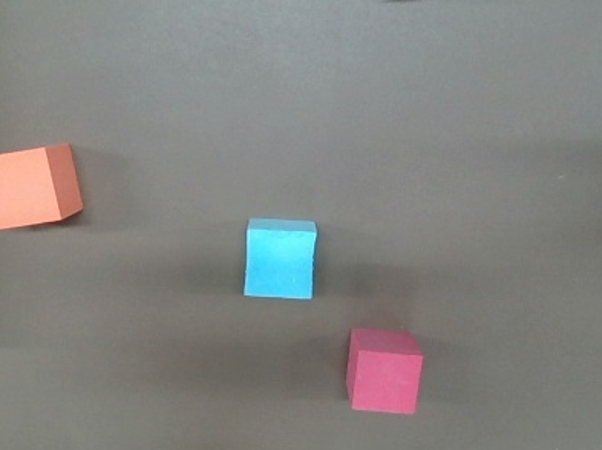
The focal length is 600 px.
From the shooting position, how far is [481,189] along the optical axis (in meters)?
0.56

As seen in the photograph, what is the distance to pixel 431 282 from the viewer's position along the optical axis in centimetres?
57.8

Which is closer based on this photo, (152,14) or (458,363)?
(152,14)

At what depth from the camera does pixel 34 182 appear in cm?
48.7

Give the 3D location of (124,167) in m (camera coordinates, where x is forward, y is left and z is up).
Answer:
(0.548, 0.164, 0.053)

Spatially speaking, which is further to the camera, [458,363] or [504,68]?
[458,363]

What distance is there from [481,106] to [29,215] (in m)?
0.41

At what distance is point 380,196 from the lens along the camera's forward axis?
0.56 m

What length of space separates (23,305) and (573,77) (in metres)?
0.56

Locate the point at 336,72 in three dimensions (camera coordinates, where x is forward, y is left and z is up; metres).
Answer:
(0.538, -0.030, 0.134)

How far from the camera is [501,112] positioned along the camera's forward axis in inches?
21.65

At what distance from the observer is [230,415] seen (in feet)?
1.96

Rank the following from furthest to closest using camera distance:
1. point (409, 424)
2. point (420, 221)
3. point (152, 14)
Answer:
point (409, 424)
point (420, 221)
point (152, 14)

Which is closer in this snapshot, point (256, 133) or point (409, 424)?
point (256, 133)

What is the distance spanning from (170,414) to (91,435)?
0.09 m

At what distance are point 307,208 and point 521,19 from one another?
248 millimetres

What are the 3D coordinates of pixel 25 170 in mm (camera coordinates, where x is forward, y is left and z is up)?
(485, 229, 45)

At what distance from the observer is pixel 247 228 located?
1.842 feet

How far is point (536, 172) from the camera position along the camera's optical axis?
56.1 cm

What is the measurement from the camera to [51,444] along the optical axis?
598 mm

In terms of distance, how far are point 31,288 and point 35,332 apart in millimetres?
47

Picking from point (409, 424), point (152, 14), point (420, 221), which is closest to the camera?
point (152, 14)

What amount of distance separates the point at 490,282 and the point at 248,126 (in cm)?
27.5
